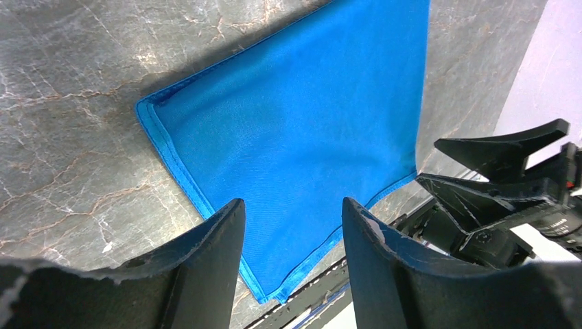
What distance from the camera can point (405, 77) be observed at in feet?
0.963

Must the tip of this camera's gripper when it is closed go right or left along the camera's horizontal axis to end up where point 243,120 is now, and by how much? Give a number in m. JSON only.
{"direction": "left", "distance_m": 0.031}

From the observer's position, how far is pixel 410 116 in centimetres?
32.9

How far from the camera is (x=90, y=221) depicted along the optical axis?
152mm

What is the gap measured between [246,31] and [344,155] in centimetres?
14.8

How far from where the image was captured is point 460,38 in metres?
0.352

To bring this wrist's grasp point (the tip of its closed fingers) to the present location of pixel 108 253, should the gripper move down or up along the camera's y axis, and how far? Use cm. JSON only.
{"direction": "down", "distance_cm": 3.1}

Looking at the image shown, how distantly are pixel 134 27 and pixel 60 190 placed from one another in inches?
3.26

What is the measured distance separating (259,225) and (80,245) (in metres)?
0.117

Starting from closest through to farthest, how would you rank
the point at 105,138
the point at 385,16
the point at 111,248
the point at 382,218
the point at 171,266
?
1. the point at 171,266
2. the point at 105,138
3. the point at 111,248
4. the point at 385,16
5. the point at 382,218

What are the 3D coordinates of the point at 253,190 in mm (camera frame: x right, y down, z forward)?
(-31, 18, 216)

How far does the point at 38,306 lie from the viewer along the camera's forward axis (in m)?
0.034

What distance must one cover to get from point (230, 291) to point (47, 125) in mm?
104

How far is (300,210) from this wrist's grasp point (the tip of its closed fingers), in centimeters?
11.8

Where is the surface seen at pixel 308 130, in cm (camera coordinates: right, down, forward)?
(1.0, -2.7, 22.9)

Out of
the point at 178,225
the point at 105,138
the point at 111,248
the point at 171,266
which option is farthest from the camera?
the point at 178,225

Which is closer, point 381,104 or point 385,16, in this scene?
point 385,16

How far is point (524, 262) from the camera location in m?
0.428

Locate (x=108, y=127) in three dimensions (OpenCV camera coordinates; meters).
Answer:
(-0.089, -0.018, 0.140)

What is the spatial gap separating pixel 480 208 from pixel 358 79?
0.187m

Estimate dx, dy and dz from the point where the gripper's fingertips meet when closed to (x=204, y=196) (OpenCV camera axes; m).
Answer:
(-0.056, 0.001, 0.037)

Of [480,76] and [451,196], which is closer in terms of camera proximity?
[451,196]

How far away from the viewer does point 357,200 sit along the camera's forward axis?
328 mm

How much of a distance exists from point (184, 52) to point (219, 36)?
0.021 metres

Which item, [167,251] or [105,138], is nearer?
[167,251]

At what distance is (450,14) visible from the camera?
1.024 feet

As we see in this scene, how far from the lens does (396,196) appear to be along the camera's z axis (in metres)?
0.416
